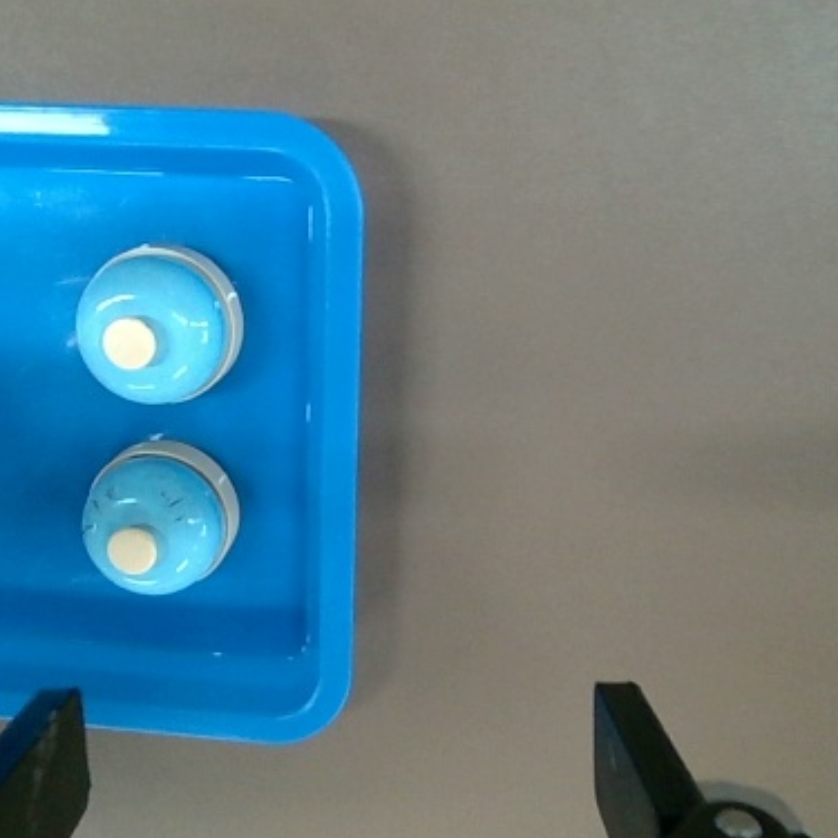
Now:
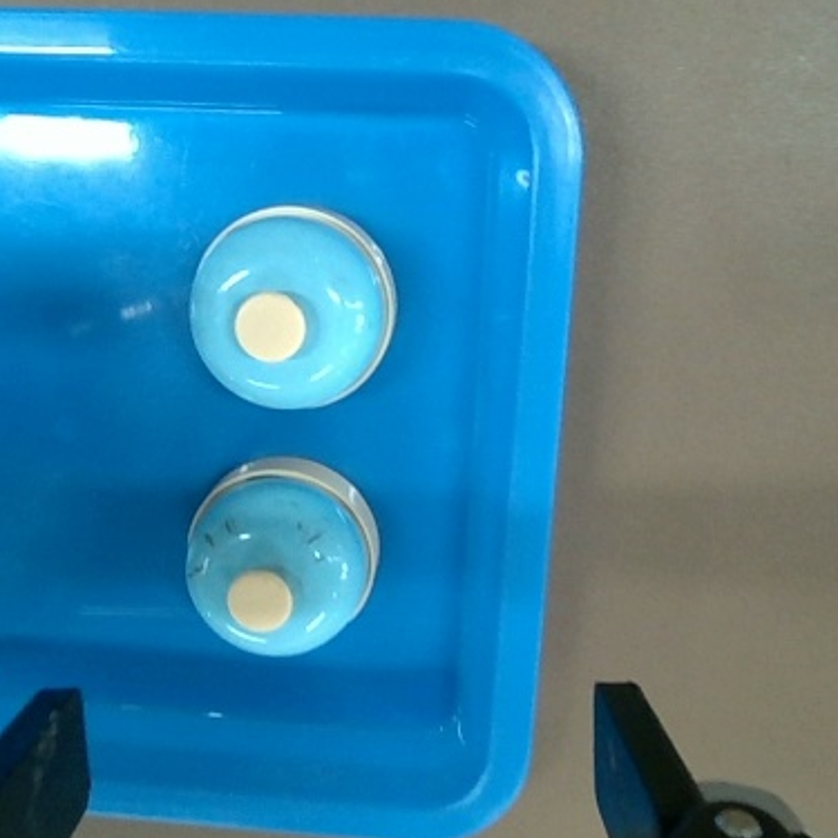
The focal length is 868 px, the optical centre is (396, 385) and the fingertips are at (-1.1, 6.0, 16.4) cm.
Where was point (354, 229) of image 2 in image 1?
[203, 262]
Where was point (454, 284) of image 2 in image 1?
[283, 304]
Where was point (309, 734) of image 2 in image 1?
[186, 658]
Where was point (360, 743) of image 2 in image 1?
[227, 666]
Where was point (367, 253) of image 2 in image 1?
[211, 282]
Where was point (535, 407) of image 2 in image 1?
[338, 401]
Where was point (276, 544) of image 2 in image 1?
[145, 508]
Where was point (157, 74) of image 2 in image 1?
[59, 148]
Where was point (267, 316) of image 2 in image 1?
[126, 335]
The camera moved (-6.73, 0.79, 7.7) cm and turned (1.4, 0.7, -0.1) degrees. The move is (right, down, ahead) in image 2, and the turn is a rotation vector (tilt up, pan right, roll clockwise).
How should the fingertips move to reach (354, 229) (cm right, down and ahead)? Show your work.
In image 1: (203, 262)
Lens distortion: small
With the camera's turn undone = (203, 262) rotated by (-1.4, -0.7, 0.1) degrees = (193, 283)
Disparity in x = 193 - 354 = -161 px
Pixels from centre = 193 - 396 = -203 px
Depth = (focal length · move right - pixels from centre · move ahead) / disparity = (868 · (-6.73) - (-203) · 7.7) / (-161) = (-5841.64 - (-1563.1)) / (-161) = -4278.54 / (-161) = 26.6 cm
Right of the camera = (x - centre x) · depth / focal length = (354 - 396) · 26.6 / 868 = -1.3 cm
Down from the camera = (y - centre y) · depth / focal length = (229 - 385) · 26.6 / 868 = -4.8 cm
Offset = (right, down, depth) - fingertips = (-1.3, -4.8, 26.6) - (-1.1, 6.0, 16.4) = (-0.2, -10.8, 10.2) cm
Between the fingers? no
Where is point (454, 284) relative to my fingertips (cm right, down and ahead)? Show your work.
In image 1: (283, 304)
Lens distortion: small
With the camera's turn undone = (283, 304) rotated by (-1.4, -0.7, 0.1) degrees = (273, 325)
Disparity in x = 273 - 454 = -181 px
Pixels from centre = 273 - 396 = -123 px
Depth = (focal length · move right - pixels from centre · move ahead) / disparity = (868 · (-6.73) - (-123) · 7.7) / (-181) = (-5841.64 - (-947.1)) / (-181) = -4894.54 / (-181) = 27.0 cm
Right of the camera = (x - centre x) · depth / focal length = (454 - 396) · 27.0 / 868 = 1.8 cm
Down from the camera = (y - centre y) · depth / focal length = (284 - 385) · 27.0 / 868 = -3.1 cm
Offset = (right, down, depth) - fingertips = (1.8, -3.1, 27.0) - (-1.1, 6.0, 16.4) = (2.9, -9.1, 10.6) cm
Between the fingers? no
